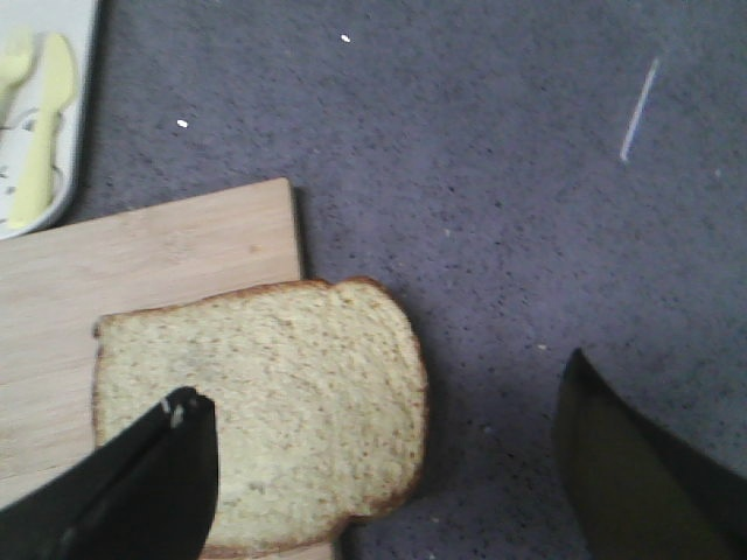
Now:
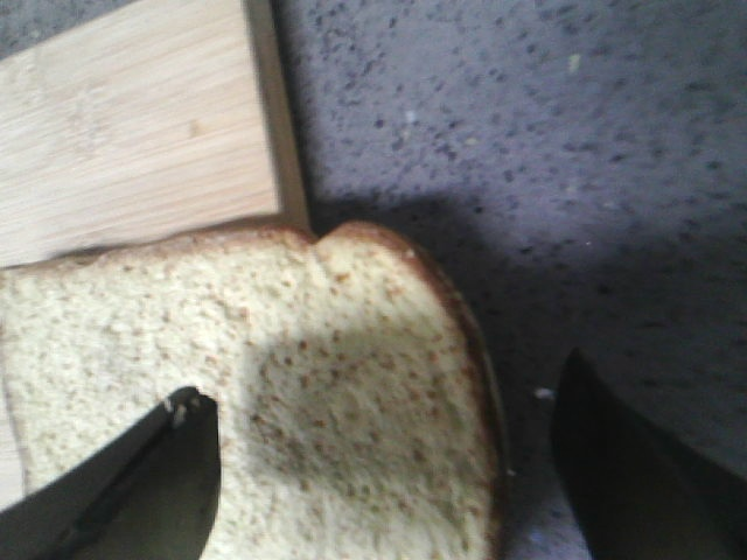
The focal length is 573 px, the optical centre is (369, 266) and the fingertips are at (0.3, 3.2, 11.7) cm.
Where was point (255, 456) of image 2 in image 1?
[291, 397]
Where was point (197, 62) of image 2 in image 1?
[259, 219]
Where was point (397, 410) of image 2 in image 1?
[376, 360]
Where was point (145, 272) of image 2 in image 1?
[228, 306]
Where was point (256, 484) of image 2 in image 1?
[290, 414]
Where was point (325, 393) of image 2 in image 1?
[336, 357]
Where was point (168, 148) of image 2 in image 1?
[234, 259]
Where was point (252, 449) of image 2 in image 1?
[289, 393]
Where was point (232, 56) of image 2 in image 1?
[281, 217]
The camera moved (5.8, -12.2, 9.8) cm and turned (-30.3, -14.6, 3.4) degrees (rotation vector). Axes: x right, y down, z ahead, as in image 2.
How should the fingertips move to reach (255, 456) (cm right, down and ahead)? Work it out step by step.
Same point in image 1: (291, 397)
Lens distortion: small
With the camera's turn undone = (291, 397) rotated by (30.3, 14.6, -3.4) degrees = (440, 85)
Parallax in y = 85 − 456 = -371 px
Pixels from centre = 85 − 266 = -181 px
Depth = (focal length × move down − pixels from centre × move ahead) / parallax = (573 × (-12.2) − (-181) × 9.8) / (-371) = (-6990.6 − (-1773.8)) / (-371) = -5216.8 / (-371) = 14.1 cm
Right of the camera = (x − centre x) × depth / focal length = (255 − 369) × 14.1 / 573 = -2.8 cm
Down from the camera = (y − centre y) × depth / focal length = (456 − 266) × 14.1 / 573 = 4.7 cm
From the fingertips = (right, down, depth) − fingertips = (-2.8, 4.7, 14.1) − (0.3, 3.2, 11.7) = (-3.1, 1.5, 2.4) cm
Would closing now pinch that exact spot? no
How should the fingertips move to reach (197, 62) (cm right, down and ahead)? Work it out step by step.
Same point in image 1: (259, 219)
Lens distortion: small
With the camera's turn undone = (259, 219) rotated by (30.3, 14.6, -3.4) degrees = (389, -128)
Parallax in x = 389 − 197 = 192 px
Pixels from centre = 389 − 369 = 20 px
Depth = (focal length × move right − pixels from centre × move ahead) / parallax = (573 × 5.8 − 20 × 9.8) / 192 = (3323.4 − 196) / 192 = 3127.4 / 192 = 16.3 cm
Right of the camera = (x − centre x) × depth / focal length = (197 − 369) × 16.3 / 573 = -4.9 cm
Down from the camera = (y − centre y) × depth / focal length = (62 − 266) × 16.3 / 573 = -5.8 cm
From the fingertips = (right, down, depth) − fingertips = (-4.9, -5.8, 16.3) − (0.3, 3.2, 11.7) = (-5.2, -9.0, 4.6) cm
Would closing now pinch that exact spot? no
